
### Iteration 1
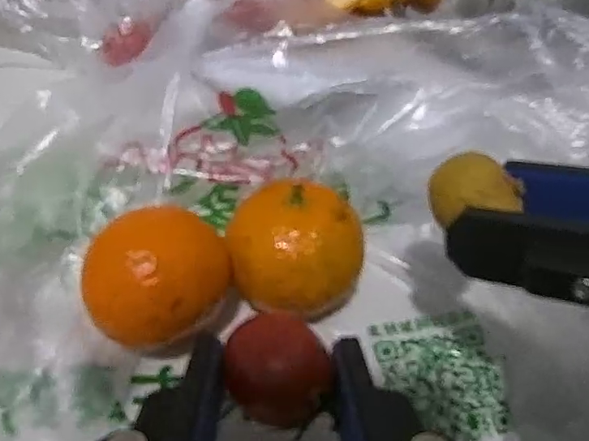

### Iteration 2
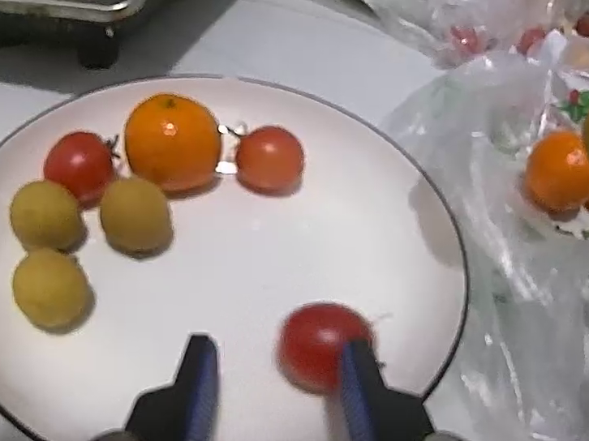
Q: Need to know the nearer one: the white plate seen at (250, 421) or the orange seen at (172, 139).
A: the white plate
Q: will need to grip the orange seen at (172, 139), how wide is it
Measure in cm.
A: 3.8 centimeters
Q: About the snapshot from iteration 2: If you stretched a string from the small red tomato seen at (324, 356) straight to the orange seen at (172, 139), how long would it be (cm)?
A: 9.8 centimeters
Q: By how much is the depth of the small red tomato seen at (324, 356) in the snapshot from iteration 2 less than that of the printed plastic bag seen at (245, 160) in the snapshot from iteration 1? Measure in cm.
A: 5.5 centimeters
